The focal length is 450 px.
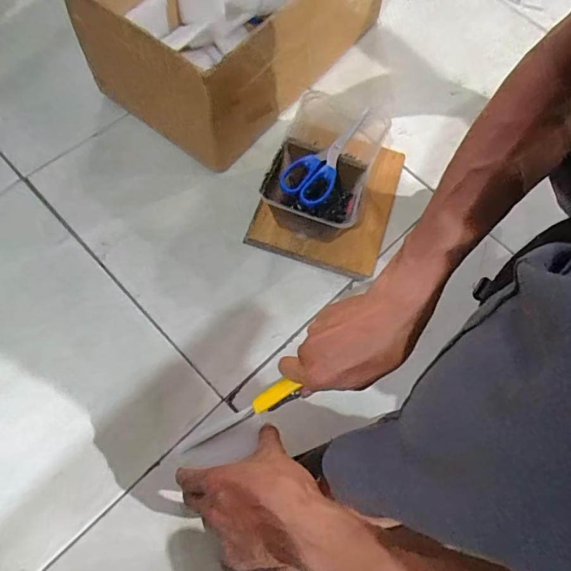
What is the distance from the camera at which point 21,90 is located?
65.5 centimetres

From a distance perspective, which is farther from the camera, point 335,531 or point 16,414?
point 16,414

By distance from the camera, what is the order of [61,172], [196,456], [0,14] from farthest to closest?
[0,14], [61,172], [196,456]

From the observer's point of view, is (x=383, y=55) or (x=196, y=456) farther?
(x=383, y=55)

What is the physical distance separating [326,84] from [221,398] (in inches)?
19.16

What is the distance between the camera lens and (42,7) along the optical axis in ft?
2.293

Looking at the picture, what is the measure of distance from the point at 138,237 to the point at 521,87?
0.440 metres

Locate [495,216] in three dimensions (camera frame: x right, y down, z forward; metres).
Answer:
(0.165, -0.054, 0.352)

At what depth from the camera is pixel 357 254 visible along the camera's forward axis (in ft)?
1.874

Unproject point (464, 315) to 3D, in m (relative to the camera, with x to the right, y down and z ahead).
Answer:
(0.204, 0.034, 0.510)

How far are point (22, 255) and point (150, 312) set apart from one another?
177 millimetres

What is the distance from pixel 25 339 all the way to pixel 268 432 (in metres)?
0.308

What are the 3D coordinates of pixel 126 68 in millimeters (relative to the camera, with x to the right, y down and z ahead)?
(-195, -266, 549)

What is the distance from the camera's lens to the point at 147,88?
569 millimetres

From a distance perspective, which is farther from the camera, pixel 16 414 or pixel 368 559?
pixel 16 414

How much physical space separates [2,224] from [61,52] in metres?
0.293

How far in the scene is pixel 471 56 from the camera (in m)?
0.716

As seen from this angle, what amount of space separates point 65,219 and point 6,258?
0.084 metres

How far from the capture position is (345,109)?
2.163ft

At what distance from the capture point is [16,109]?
2.082 feet

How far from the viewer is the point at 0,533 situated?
446 mm

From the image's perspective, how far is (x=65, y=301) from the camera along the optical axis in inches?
21.11

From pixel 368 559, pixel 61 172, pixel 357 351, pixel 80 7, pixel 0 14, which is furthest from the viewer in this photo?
pixel 0 14
